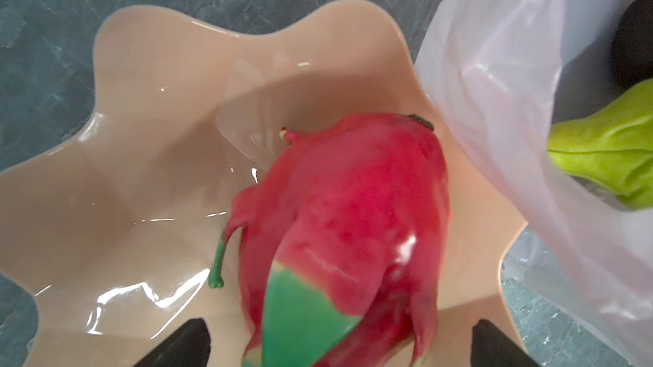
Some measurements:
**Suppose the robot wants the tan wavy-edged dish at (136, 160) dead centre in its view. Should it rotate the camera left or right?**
left

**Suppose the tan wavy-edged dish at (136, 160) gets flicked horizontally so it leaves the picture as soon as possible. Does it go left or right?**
left

